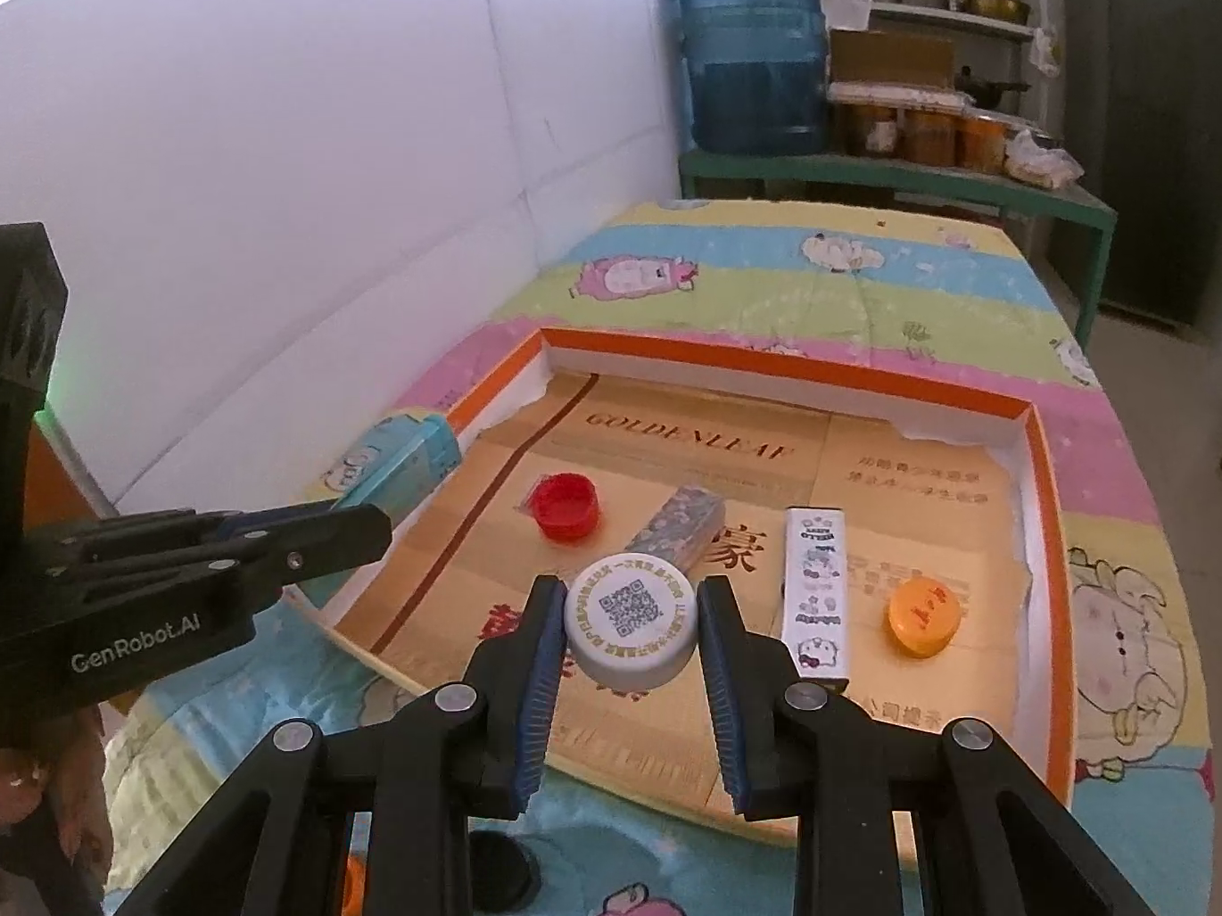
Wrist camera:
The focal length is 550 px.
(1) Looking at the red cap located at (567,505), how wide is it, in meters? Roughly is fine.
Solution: I'd say 0.03 m.
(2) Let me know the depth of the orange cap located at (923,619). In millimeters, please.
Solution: About 178 mm.
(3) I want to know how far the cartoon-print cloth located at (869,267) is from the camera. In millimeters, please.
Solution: It's roughly 455 mm from the lens.
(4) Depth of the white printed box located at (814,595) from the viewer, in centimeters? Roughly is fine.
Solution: Maybe 19 cm.
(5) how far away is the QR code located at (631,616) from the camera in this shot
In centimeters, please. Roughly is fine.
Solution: 11 cm or so.
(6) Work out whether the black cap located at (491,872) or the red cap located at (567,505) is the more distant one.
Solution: the red cap
